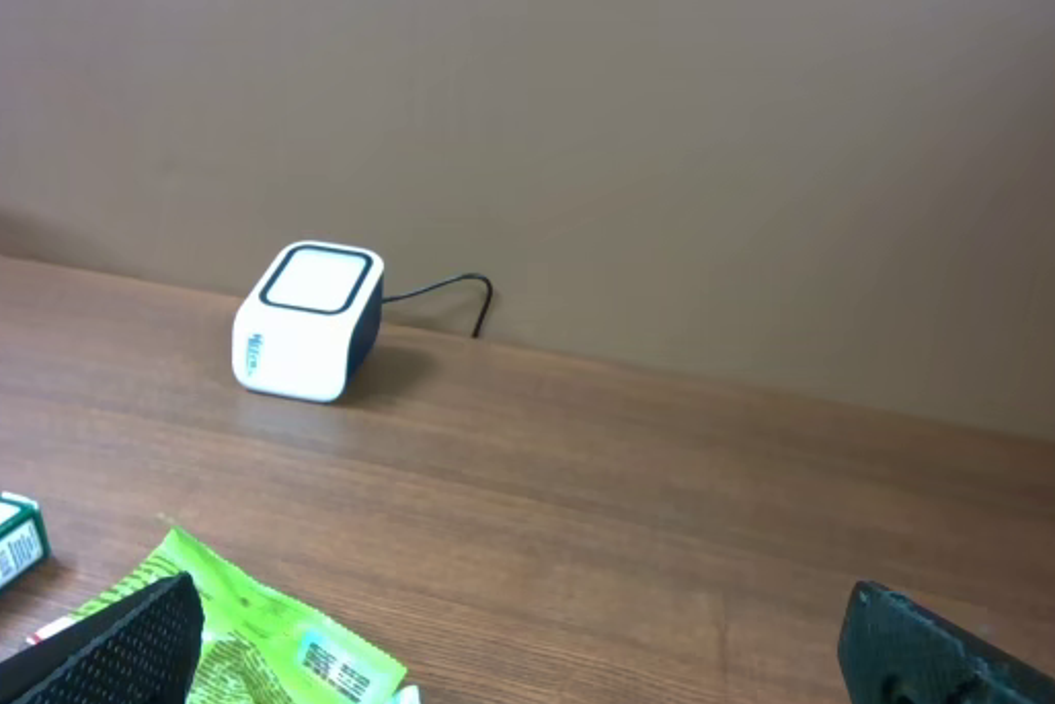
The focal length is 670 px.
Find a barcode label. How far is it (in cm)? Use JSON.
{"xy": [329, 663], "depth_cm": 26.4}
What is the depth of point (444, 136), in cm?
57.4
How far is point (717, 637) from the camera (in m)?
0.340
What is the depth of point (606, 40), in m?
0.522
